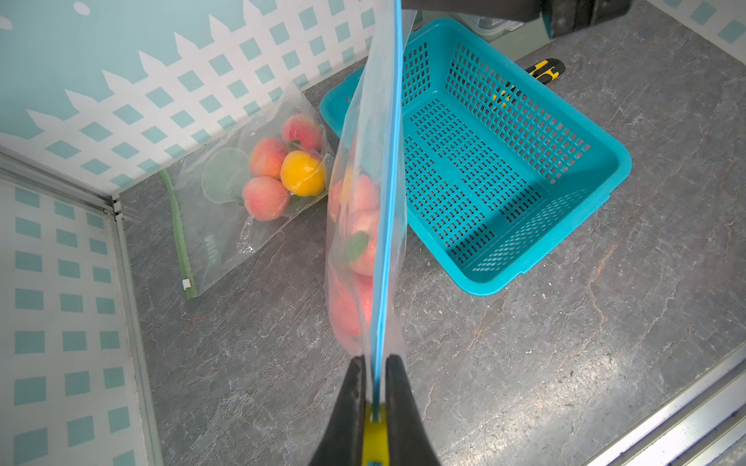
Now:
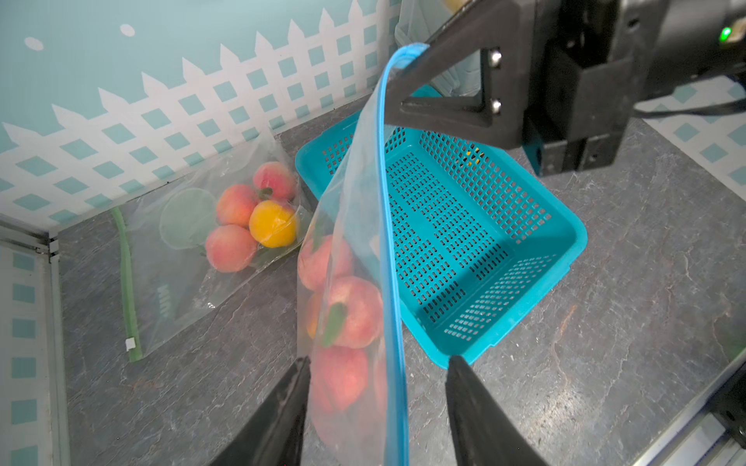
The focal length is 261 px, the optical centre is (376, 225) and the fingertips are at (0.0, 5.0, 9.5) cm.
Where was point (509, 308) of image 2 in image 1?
[539, 240]
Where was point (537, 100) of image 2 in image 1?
out of view
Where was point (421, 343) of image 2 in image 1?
[448, 274]
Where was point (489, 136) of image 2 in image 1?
[506, 6]
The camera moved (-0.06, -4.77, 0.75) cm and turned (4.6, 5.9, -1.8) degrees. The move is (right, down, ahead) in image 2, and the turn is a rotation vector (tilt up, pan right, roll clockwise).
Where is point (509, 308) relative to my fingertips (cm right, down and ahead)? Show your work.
In image 1: (539, 240)
Lens distortion: small, but non-square pixels can throw off triangulation
Estimated depth: about 30.2 cm
Right of the camera: about 15.4 cm
Down from the camera: about 9.0 cm
From the fingertips = (right, down, depth) - fingertips = (15.4, 9.0, 30.2) - (0.0, 5.0, 9.5) = (15.4, 4.0, 20.7) cm
If I closed now, would that point be between the fingertips? no
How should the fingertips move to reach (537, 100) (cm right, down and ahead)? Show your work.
In image 1: out of view, so can't triangulate
Estimated depth: about 12.9 cm
Right of the camera: about 7.9 cm
Down from the camera: about -5.8 cm
From the fingertips = (right, down, depth) - fingertips = (7.9, -5.8, 12.9) - (0.0, 5.0, 9.5) = (7.9, -10.8, 3.4) cm
If I closed now, would that point be between the fingertips? no
